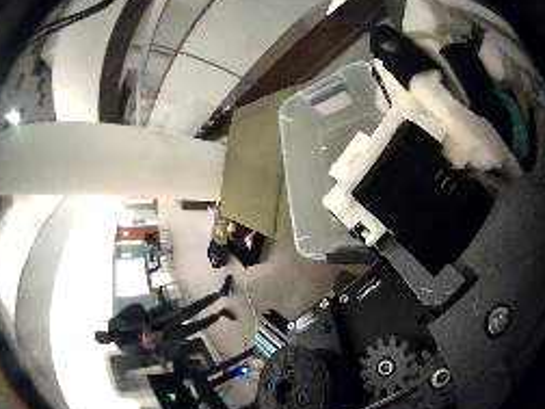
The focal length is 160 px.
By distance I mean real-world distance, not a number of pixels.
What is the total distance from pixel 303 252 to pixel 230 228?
133.9 cm

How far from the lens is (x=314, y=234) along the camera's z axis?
1.575 feet

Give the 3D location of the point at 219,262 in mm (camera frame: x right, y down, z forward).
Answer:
(-678, 743, 1963)

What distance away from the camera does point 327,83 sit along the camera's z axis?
1.211 ft

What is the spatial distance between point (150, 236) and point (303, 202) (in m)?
6.60

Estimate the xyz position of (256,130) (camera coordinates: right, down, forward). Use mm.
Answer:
(-93, -421, 889)

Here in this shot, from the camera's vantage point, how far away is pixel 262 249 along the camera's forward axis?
151.2 centimetres

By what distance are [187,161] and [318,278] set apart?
130.3cm

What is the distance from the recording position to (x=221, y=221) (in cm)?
178.7

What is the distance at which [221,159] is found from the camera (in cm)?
134.3

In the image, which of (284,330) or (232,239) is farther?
(232,239)

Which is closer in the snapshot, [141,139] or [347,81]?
[347,81]

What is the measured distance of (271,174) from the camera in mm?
787

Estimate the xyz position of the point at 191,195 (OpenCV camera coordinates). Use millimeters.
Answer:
(-677, -74, 1283)

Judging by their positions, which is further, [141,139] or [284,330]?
[141,139]

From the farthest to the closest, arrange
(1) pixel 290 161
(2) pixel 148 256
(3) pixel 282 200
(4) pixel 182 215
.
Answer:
(2) pixel 148 256 → (4) pixel 182 215 → (3) pixel 282 200 → (1) pixel 290 161

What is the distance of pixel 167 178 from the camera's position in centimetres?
106.7

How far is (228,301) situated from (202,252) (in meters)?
1.07

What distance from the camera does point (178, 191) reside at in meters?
1.18

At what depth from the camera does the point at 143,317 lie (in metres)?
1.18

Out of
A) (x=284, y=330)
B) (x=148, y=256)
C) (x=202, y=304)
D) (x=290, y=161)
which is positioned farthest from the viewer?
(x=148, y=256)

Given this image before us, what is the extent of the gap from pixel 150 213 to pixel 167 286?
396.9 centimetres

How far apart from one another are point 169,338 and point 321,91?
2.33 m
